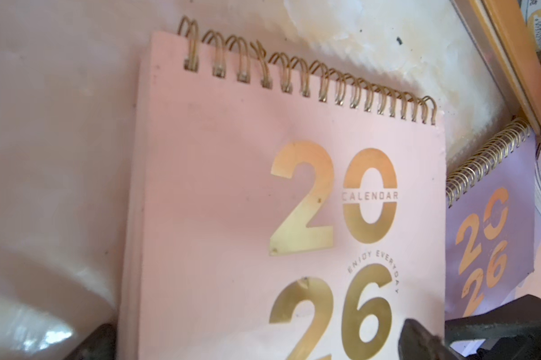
Query: The lilac cover located at (511, 175) — how far ahead of the fingertips along the approach axis? In meters, please. No need to be exact. Leave out the unit.
Result: 0.12
Query: Which way should the end effector shift to line up with the lilac cover located at (511, 175), left or right?
Result: right
